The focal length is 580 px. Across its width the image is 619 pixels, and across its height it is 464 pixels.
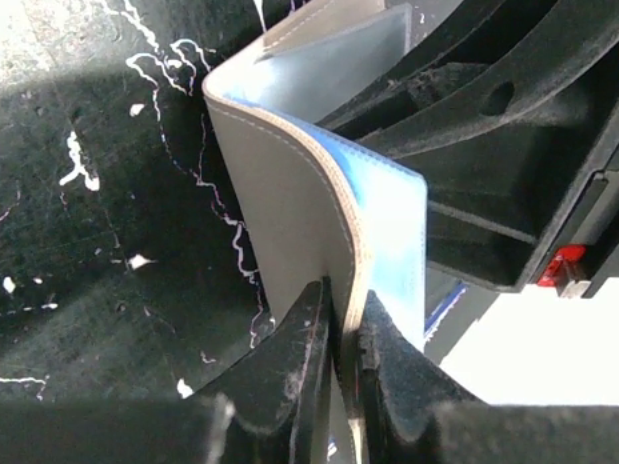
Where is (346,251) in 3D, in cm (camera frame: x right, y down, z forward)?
(0.8, 0.4, 12.4)

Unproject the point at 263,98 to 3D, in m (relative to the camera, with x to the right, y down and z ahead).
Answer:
(-0.013, -0.038, 0.164)

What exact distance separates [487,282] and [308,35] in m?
0.091

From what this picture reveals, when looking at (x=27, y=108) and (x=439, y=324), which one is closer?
(x=27, y=108)

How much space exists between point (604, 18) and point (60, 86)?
114mm

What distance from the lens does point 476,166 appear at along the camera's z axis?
0.498 feet

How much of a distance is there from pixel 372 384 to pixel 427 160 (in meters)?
0.085

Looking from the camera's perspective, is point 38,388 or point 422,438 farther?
point 38,388

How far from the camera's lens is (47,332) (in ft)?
0.491

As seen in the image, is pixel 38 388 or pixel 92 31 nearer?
pixel 92 31

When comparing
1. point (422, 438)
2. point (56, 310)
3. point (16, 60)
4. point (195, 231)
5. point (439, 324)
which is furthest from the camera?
point (439, 324)

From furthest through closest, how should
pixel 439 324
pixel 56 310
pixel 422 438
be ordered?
pixel 439 324 > pixel 56 310 > pixel 422 438

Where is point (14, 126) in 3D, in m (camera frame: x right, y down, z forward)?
(-0.062, -0.022, 0.124)

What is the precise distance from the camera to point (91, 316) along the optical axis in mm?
158

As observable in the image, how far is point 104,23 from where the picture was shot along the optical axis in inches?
5.15

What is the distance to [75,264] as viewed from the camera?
14.8 cm

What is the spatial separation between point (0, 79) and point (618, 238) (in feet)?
0.489

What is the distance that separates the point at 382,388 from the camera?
8.1 centimetres

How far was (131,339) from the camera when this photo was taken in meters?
0.173

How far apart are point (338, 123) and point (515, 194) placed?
0.055 m

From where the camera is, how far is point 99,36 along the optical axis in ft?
0.431

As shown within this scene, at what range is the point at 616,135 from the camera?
12.2cm

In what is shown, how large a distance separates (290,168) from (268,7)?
0.058 meters
